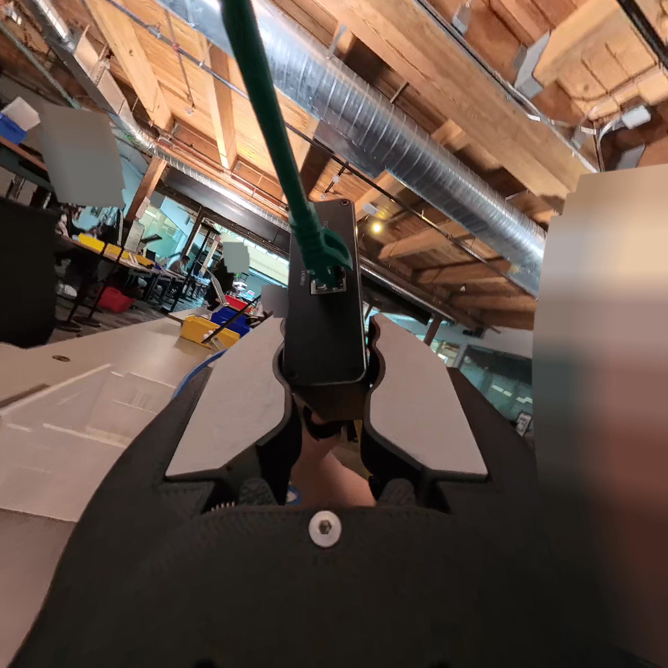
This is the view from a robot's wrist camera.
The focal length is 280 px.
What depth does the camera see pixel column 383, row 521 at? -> 0.05 m.
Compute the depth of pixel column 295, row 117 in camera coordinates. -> 3.76 m.
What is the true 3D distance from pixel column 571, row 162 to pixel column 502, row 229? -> 0.65 m.
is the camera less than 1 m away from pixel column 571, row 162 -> No.
